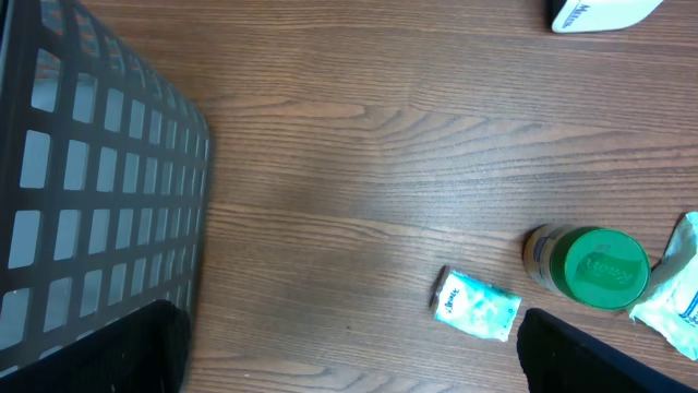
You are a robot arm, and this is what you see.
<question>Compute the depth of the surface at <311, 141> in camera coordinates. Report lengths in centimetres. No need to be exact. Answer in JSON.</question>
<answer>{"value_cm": 39}</answer>
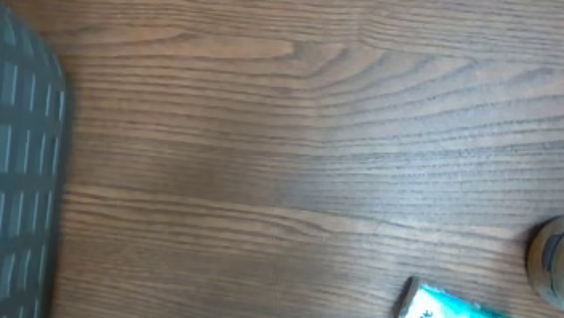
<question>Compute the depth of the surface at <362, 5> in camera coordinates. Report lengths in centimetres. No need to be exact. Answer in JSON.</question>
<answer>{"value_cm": 39}</answer>
